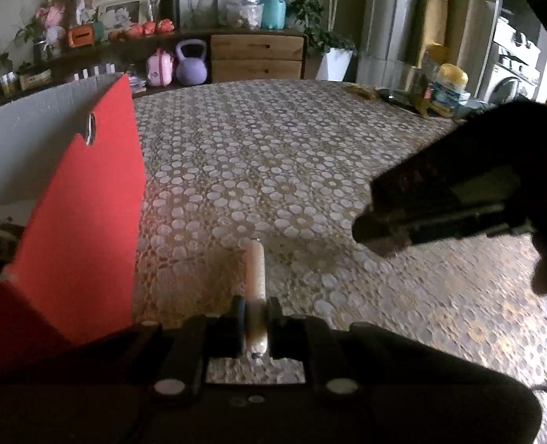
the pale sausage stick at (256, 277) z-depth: 14.7 cm
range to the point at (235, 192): 26.0 cm
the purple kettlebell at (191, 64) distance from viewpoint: 136.2 cm
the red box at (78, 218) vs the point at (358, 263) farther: the point at (358, 263)
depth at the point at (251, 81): 51.3 cm
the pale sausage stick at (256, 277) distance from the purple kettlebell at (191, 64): 155.5 cm
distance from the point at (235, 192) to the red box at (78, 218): 16.4 cm
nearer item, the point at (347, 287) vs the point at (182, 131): the point at (347, 287)
